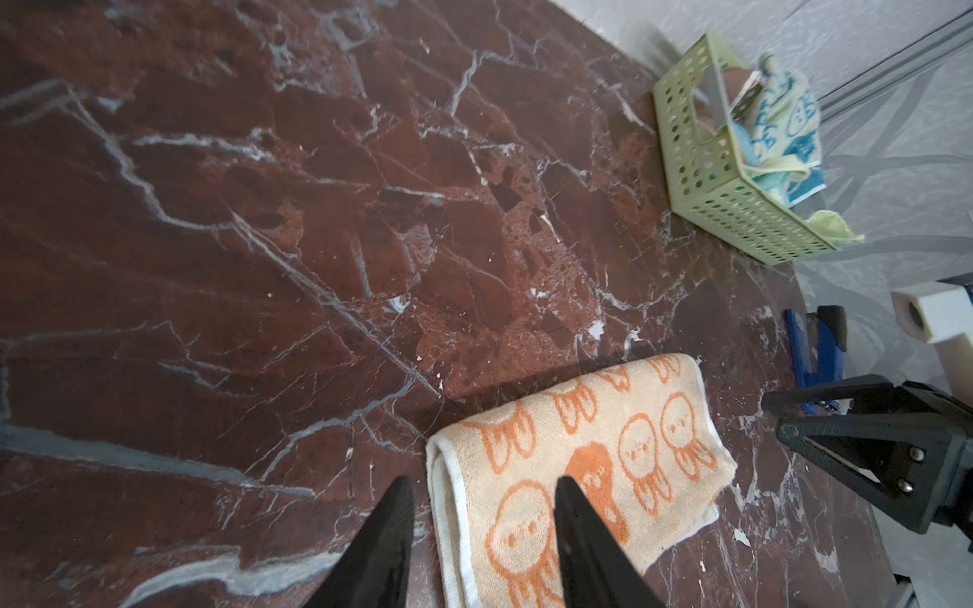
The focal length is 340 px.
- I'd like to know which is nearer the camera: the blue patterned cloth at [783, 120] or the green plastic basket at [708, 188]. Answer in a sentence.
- The green plastic basket is closer.
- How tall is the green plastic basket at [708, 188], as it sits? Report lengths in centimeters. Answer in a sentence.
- Its top is 7.6 cm up.
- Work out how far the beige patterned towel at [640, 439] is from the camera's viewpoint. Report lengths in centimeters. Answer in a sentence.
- The camera is 26.6 cm from the beige patterned towel at [640, 439].
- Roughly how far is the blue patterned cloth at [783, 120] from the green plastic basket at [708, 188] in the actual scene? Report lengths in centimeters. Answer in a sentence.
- It's about 23.9 cm.
